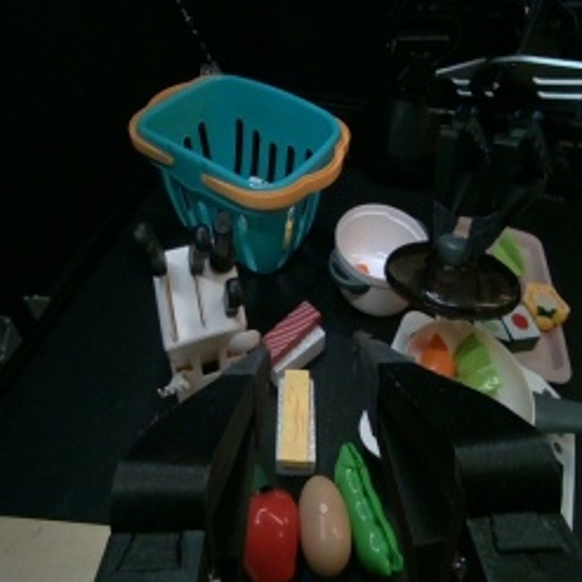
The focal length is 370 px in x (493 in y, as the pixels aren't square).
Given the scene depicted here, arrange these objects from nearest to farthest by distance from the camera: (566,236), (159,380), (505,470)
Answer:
(505,470)
(159,380)
(566,236)

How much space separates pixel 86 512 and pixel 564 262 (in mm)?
701

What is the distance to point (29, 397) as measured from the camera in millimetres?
422

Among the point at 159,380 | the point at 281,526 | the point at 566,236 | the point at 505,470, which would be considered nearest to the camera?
the point at 505,470

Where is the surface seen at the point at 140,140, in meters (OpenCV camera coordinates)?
(-0.198, -0.149, 0.485)

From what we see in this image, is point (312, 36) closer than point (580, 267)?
No

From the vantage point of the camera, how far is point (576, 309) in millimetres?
523

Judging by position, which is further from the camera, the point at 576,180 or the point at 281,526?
the point at 576,180

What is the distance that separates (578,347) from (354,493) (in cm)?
36.8

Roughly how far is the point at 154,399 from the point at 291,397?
160 millimetres

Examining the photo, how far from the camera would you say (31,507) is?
1.154ft

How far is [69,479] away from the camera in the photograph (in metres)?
0.369

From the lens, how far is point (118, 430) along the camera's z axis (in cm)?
40.0

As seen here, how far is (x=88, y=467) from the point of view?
376mm

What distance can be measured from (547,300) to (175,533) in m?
0.573

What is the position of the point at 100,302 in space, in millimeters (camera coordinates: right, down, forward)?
(-262, 12, 506)

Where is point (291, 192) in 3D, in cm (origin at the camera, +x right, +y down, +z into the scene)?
(0.0, -8.6, 43.1)

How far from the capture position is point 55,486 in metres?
0.364

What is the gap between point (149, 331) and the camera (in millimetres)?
480

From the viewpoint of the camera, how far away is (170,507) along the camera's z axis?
60mm

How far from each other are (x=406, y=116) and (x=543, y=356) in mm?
371

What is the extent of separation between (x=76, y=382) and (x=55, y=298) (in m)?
0.116
